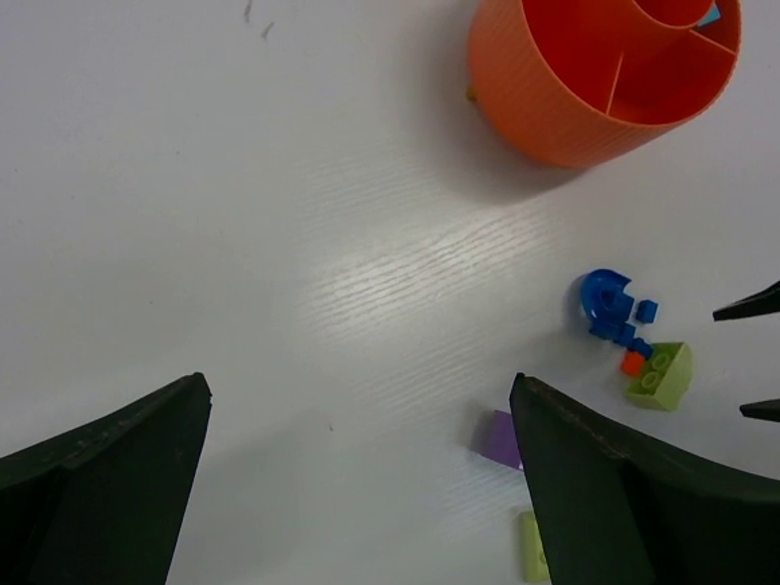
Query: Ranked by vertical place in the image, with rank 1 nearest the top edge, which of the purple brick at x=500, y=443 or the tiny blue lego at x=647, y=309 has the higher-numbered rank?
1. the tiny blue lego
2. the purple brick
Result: 2.
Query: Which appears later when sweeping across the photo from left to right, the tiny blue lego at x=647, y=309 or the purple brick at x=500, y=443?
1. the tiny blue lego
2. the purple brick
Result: 1.
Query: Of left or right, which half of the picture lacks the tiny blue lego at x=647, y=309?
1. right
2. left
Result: 2.
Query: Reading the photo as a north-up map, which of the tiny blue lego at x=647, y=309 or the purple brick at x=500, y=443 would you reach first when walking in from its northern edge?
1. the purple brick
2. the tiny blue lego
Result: 2.
